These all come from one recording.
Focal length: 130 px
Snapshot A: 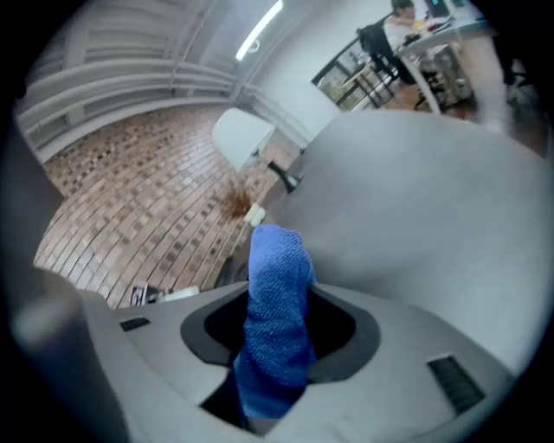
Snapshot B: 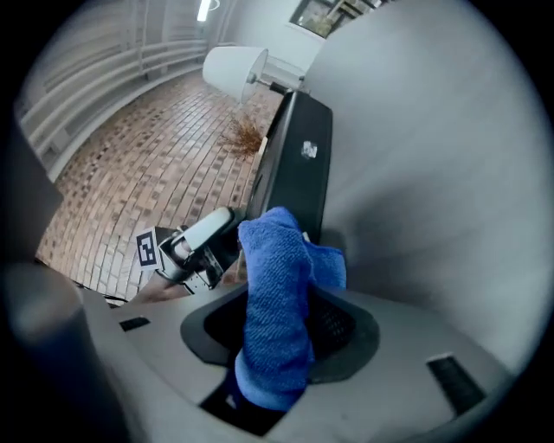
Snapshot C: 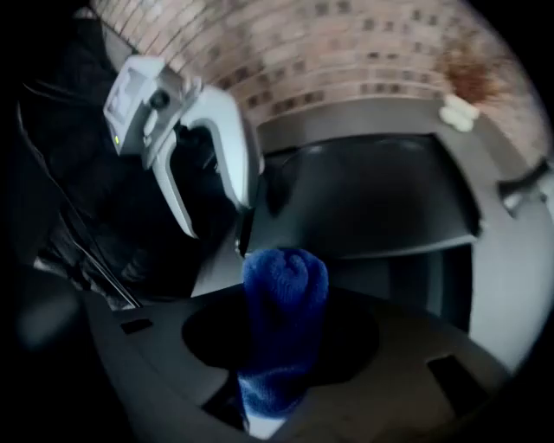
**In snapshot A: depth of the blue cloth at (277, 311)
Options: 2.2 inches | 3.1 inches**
3.1 inches

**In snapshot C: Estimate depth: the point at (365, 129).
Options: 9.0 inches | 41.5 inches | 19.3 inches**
9.0 inches

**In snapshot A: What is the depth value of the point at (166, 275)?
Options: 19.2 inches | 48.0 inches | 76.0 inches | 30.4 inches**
19.2 inches

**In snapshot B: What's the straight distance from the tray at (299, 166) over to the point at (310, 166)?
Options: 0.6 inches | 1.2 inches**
0.6 inches

